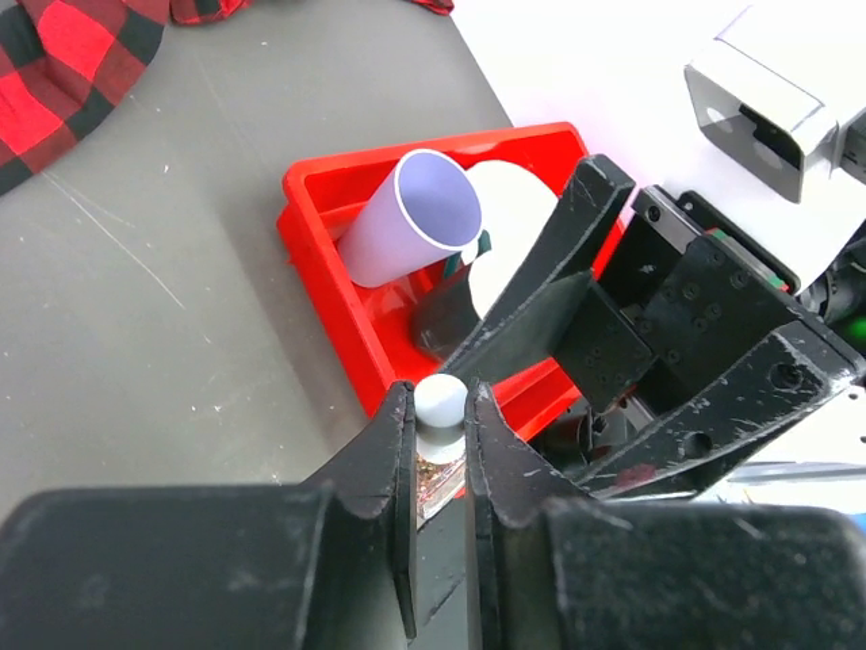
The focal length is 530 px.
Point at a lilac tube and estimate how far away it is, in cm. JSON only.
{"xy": [435, 222], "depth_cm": 47.1}
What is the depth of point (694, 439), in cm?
16.4
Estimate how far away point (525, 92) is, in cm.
74.3
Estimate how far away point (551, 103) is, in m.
0.728
